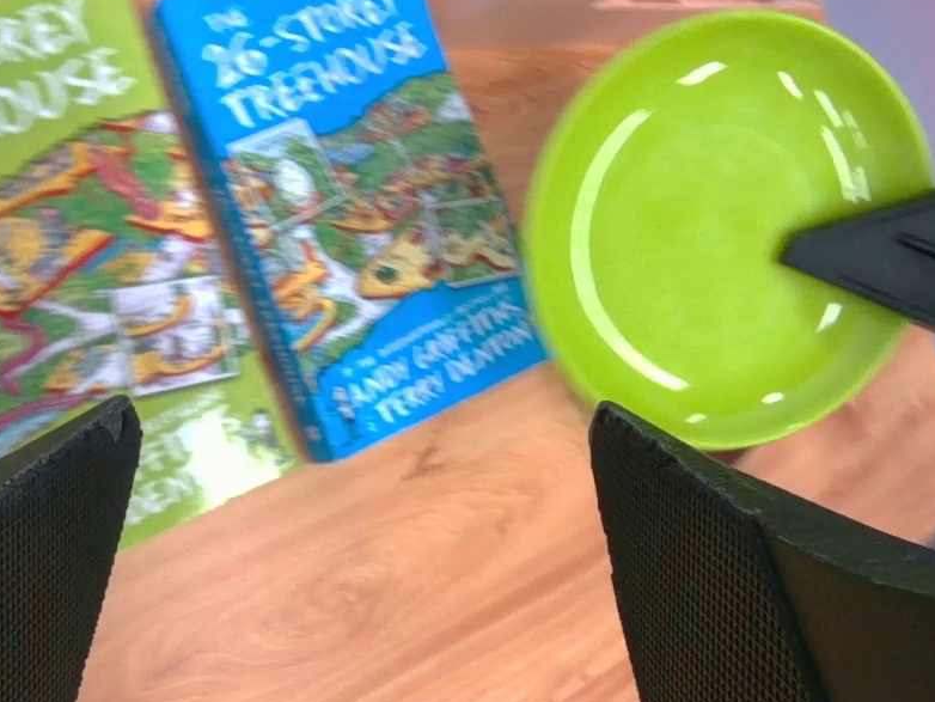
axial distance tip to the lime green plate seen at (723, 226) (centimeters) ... 13.0
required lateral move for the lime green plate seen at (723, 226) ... right
